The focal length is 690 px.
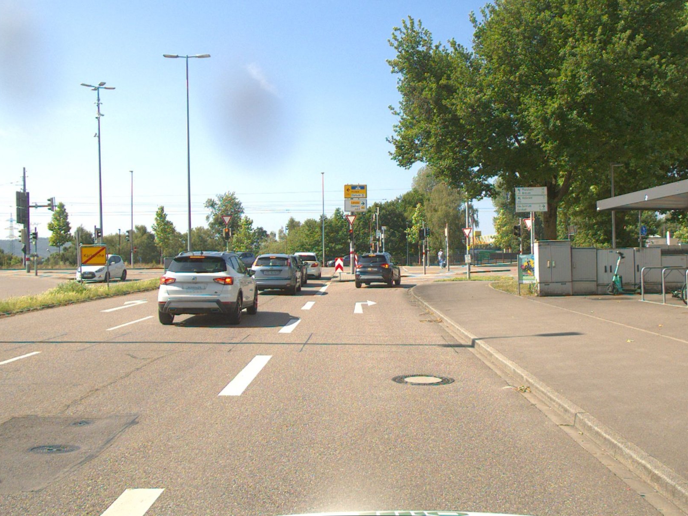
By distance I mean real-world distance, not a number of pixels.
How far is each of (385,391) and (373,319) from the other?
8783 millimetres

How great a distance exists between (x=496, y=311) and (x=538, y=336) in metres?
4.94

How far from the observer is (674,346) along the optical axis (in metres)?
9.72

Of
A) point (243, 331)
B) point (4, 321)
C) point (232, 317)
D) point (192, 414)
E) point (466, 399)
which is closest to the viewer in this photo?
point (192, 414)

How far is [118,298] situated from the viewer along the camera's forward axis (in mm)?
24212

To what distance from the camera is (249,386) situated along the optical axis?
27.0ft

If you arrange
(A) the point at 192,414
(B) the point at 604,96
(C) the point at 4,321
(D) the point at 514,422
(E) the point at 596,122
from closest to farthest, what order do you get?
(D) the point at 514,422
(A) the point at 192,414
(C) the point at 4,321
(B) the point at 604,96
(E) the point at 596,122

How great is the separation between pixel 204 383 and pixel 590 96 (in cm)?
1549

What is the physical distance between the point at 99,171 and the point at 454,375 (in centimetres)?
5231

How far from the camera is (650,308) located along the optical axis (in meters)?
15.2

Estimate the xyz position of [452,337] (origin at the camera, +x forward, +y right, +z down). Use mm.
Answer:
(13024, 2052, 1424)

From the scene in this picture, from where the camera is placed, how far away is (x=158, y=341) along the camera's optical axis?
12.4 metres

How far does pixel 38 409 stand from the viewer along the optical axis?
279 inches

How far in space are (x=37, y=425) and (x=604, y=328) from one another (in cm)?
937

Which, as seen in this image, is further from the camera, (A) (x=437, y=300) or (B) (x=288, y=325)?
(A) (x=437, y=300)

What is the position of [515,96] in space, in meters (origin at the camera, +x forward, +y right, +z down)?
(21.51, 5.39, -4.84)

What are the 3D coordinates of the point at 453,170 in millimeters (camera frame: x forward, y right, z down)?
(24767, 3942, -3012)

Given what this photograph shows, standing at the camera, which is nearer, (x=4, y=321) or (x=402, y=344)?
(x=402, y=344)

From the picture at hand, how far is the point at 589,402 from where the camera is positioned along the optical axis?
6638 mm

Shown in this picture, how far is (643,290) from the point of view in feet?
67.1

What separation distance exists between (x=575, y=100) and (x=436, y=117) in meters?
4.84

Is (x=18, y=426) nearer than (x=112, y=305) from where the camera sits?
Yes

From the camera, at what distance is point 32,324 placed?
15707 millimetres
